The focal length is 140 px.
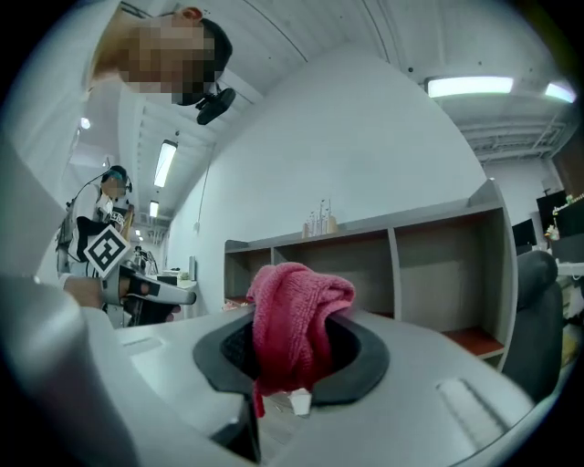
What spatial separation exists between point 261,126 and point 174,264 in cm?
260.7

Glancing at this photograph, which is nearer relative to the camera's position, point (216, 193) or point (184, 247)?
point (216, 193)

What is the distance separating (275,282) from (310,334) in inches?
1.61

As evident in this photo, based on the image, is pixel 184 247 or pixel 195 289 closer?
pixel 195 289

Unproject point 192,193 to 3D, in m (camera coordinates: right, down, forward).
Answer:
(-1.549, -0.603, 1.821)

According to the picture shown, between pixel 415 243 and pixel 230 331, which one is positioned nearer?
pixel 230 331

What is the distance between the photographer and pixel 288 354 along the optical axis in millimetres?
68

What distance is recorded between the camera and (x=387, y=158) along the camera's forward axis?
0.36 m

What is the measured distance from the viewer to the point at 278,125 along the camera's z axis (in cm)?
75.0

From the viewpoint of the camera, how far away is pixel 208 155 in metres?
1.70

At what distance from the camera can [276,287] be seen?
0.08 m

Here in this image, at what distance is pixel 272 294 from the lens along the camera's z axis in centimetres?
8.0

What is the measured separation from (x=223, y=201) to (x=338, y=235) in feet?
3.29

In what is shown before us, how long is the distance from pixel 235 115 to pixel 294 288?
202.9 cm

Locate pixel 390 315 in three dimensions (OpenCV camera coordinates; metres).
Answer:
(0.247, 0.209, 0.275)

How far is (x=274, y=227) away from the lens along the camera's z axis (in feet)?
2.00

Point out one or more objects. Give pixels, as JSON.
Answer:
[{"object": "long white ceiling strip lamps", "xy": [471, 88]}]

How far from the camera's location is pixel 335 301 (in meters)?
0.09
